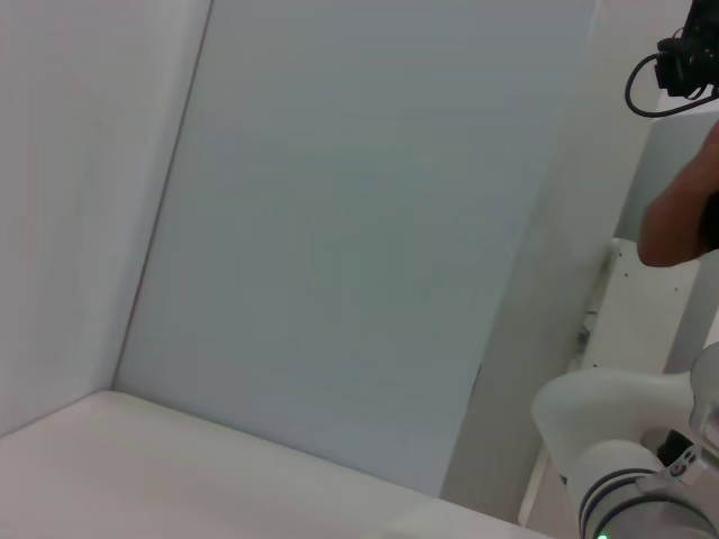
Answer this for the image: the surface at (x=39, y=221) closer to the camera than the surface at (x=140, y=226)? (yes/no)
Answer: Yes
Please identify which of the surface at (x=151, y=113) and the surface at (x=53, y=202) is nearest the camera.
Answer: It's the surface at (x=53, y=202).
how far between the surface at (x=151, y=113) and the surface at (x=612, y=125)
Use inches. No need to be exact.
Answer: About 38 inches apart.
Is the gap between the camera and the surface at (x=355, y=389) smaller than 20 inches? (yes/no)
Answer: No
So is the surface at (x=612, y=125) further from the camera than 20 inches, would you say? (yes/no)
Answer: Yes
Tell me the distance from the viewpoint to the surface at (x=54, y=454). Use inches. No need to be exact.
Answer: Its depth is about 23 inches.
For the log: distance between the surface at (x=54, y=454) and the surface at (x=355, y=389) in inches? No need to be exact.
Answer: Close to 12 inches.
